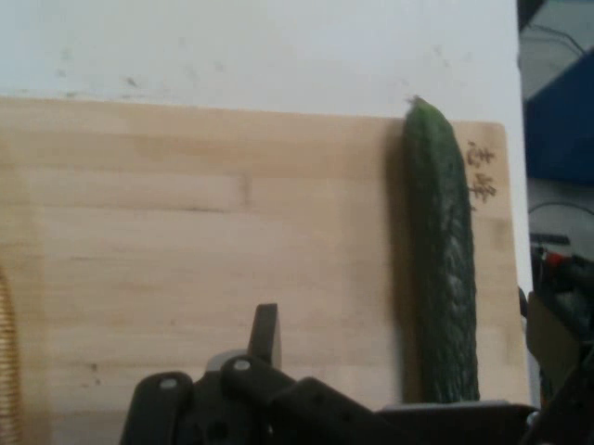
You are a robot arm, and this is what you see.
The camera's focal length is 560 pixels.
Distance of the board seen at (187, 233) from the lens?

13.8 inches

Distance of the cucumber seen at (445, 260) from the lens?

13.1 inches

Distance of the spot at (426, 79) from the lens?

16.5 inches

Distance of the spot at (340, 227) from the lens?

14.4 inches

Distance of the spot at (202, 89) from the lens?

15.3 inches

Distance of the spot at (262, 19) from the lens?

16.2 inches

